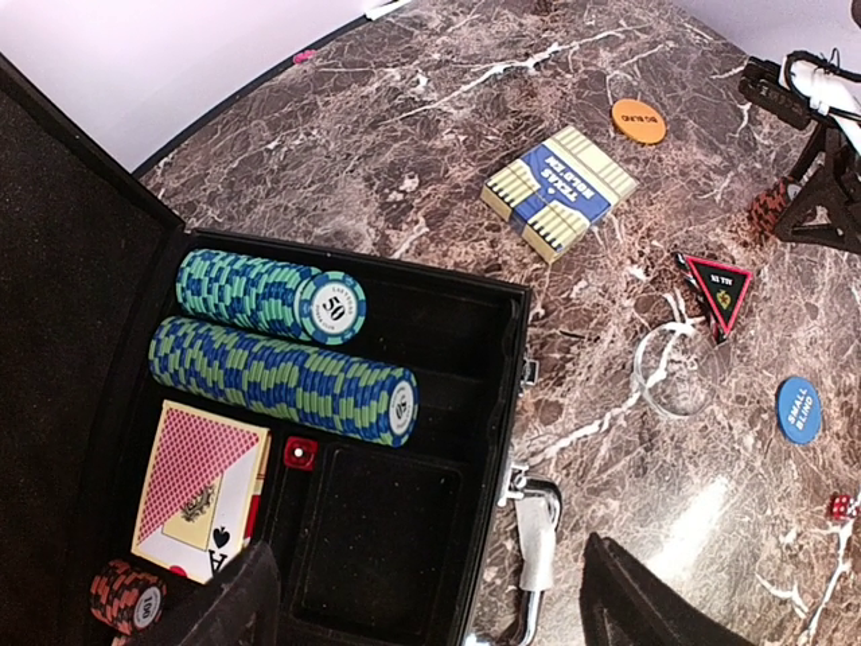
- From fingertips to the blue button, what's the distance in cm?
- ~30.9 cm
